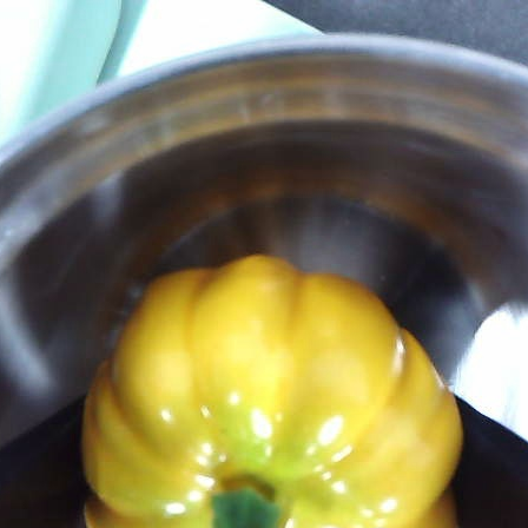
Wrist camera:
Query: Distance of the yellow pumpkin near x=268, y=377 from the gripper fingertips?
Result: approx. 45 millimeters
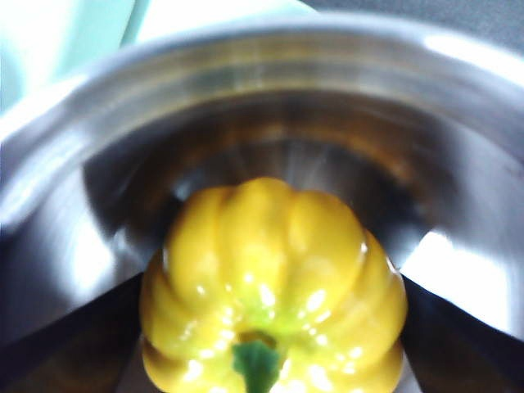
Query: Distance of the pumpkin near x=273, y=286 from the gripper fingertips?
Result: approx. 46 millimeters
